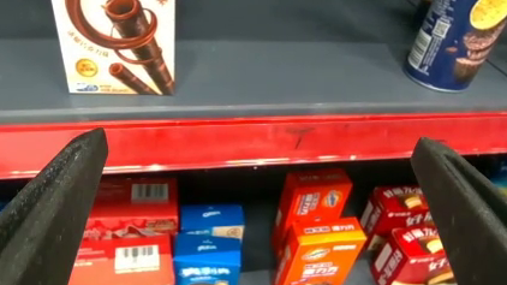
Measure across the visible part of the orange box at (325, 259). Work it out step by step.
Physical size ≈ 11.6 cm
Opposite edges: (279, 264), (356, 257)
Apparent size = √((356 − 279)² + (264 − 257)²) = 77 px
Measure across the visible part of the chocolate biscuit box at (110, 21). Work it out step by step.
Physical size ≈ 8.4 cm
Opposite edges: (55, 21), (173, 21)
Apparent size = 173 − 55 = 118 px
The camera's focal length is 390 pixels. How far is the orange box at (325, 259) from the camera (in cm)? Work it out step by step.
Depth = focal length × physical size ÷ apparent size = 390 × 11.6 ÷ 77 = 58.8 cm
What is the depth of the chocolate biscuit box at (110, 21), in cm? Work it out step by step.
Depth = focal length × physical size ÷ apparent size = 390 × 8.4 ÷ 118 = 27.8 cm
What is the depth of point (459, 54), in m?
0.360
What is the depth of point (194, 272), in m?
0.560
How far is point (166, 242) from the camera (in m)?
0.549
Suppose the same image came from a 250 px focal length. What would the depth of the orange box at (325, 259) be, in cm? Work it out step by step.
Depth = focal length × physical size ÷ apparent size = 250 × 11.6 ÷ 77 = 37.7 cm
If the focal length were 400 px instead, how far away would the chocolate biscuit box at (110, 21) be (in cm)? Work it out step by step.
Depth = focal length × physical size ÷ apparent size = 400 × 8.4 ÷ 118 = 28.5 cm
